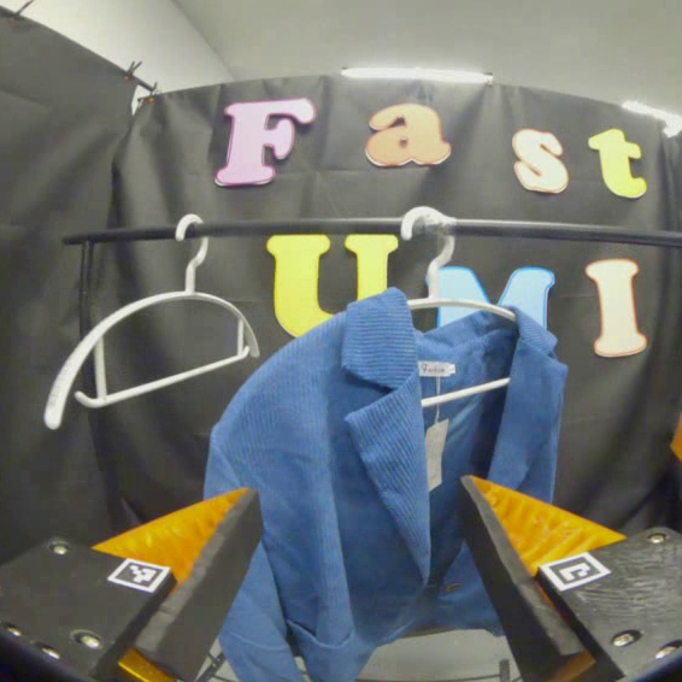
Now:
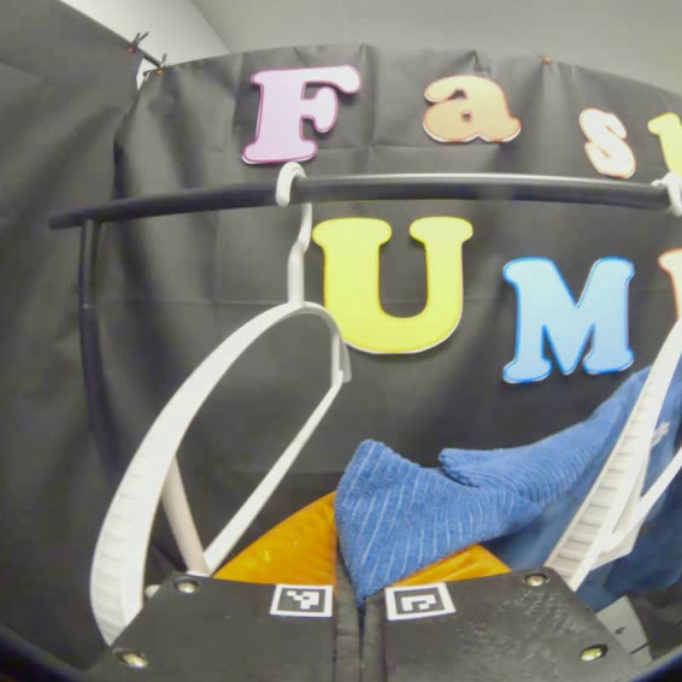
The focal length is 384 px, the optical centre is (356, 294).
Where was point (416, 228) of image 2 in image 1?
[350, 241]
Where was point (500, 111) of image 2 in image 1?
[434, 136]
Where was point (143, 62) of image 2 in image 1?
[138, 88]
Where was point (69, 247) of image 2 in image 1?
[74, 251]
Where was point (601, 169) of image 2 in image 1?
[530, 186]
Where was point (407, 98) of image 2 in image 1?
[354, 126]
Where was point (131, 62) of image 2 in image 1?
[127, 89]
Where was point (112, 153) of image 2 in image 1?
[111, 174]
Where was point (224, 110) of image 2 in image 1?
[203, 137]
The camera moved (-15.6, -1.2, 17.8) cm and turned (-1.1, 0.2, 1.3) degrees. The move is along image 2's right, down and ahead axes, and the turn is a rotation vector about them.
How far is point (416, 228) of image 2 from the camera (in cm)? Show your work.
Same point in image 1: (350, 241)
Lens distortion: too large to triangulate
Depth ≈ 82.4 cm
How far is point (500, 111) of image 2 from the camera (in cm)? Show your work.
Same point in image 1: (434, 136)
Lens distortion: too large to triangulate
Depth ≈ 87.1 cm
